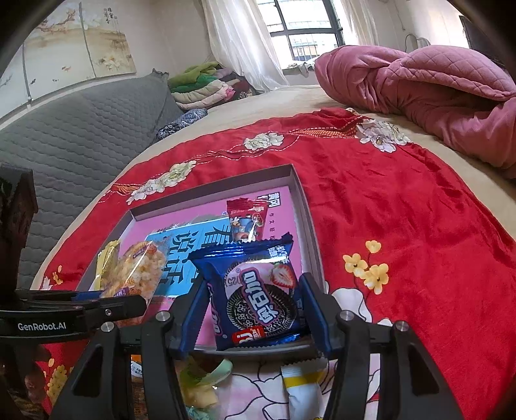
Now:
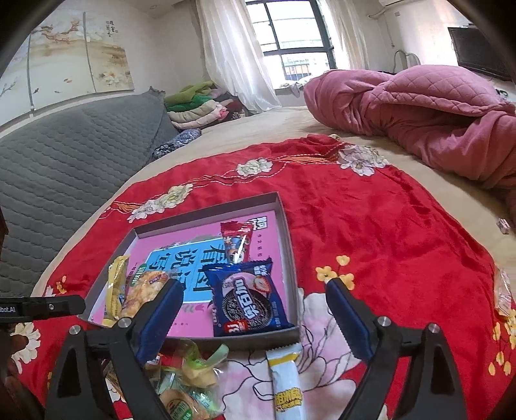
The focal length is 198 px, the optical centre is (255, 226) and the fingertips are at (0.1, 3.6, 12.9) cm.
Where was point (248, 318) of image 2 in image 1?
[264, 322]
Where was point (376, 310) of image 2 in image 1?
[417, 311]
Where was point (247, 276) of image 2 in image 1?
[261, 266]
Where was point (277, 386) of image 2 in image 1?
[294, 413]
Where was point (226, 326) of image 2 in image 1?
[235, 337]
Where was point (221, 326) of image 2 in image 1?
[226, 337]
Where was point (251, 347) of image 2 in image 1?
[261, 359]
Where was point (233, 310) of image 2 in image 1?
[244, 315]
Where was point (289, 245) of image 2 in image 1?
[308, 225]
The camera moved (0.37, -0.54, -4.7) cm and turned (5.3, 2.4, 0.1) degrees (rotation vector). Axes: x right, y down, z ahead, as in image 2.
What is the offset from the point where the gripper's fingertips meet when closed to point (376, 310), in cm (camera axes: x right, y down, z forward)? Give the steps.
In image 1: (417, 311)
Lens distortion: too large to triangulate
Depth by eye: about 14.6 cm
Right of the camera: about 11.2 cm
Down from the camera: about 7.8 cm
From the fingertips = (right, down, depth) - fingertips = (11.2, 7.8, 14.6) - (0.1, 3.6, 12.9) = (11.1, 4.2, 1.7) cm
Between the fingers? no
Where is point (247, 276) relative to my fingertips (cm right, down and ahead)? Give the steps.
In image 1: (261, 266)
Lens distortion: small
With the camera's turn undone = (261, 266) rotated by (-5.3, -2.4, -0.1) degrees = (253, 285)
Parallax in y = 285 - 276 = 9 px, too small to triangulate
Depth by eye: about 16.0 cm
Right of the camera = (x - centre x) * depth / focal length = (247 - 255) * 16.0 / 198 = -0.6 cm
Down from the camera = (y - centre y) * depth / focal length = (276 - 226) * 16.0 / 198 = 4.0 cm
From the fingertips = (right, down, depth) - fingertips = (-0.6, 4.0, 16.0) - (0.1, 3.6, 12.9) = (-0.7, 0.4, 3.1) cm
Between the fingers? no
